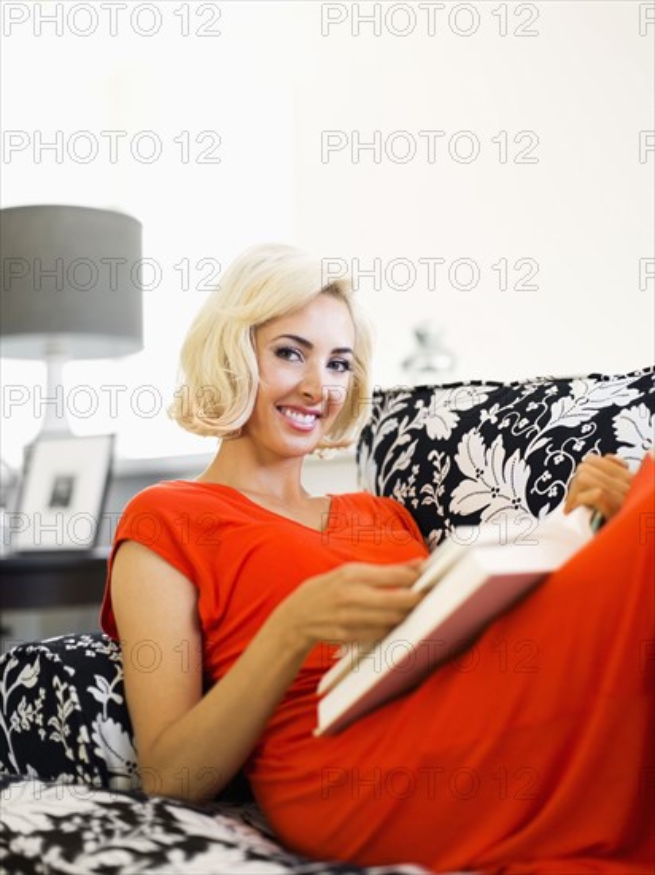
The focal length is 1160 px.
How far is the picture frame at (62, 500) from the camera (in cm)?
262.3
